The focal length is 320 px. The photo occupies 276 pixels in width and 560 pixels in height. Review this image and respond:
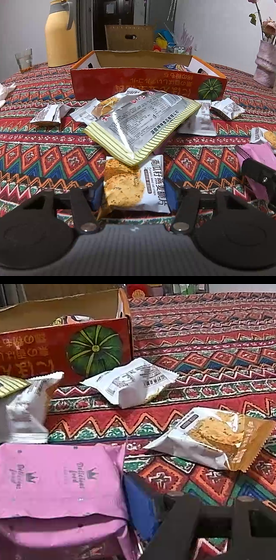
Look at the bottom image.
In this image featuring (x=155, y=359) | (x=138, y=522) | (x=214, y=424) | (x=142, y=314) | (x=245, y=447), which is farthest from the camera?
(x=142, y=314)

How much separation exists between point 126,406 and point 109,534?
0.595 feet

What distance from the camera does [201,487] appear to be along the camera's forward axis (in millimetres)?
198

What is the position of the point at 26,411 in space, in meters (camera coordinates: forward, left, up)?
(0.244, 0.087, 0.008)

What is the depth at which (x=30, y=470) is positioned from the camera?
5.08 inches

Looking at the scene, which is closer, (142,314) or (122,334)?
(122,334)

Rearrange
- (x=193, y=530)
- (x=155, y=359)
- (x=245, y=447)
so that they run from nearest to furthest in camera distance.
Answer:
(x=193, y=530) < (x=245, y=447) < (x=155, y=359)

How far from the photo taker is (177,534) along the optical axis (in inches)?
3.03

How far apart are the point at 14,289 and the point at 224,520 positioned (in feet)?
14.55

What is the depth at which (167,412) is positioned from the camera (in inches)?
11.09

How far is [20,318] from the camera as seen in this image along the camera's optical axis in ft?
1.68

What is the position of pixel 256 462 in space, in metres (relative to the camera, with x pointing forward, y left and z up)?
(0.214, -0.084, -0.028)

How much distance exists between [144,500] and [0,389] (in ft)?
0.64

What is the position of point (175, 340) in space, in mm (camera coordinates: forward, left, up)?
(459, -57, 115)

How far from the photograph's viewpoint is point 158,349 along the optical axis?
432 mm

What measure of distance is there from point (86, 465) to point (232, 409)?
7.00 inches

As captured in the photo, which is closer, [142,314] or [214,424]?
[214,424]

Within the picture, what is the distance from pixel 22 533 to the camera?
4.29 inches

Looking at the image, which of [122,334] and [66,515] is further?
[122,334]

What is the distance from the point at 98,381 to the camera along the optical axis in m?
0.30

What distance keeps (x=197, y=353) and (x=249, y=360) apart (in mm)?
72

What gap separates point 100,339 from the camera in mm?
318

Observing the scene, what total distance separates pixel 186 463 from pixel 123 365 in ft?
0.50
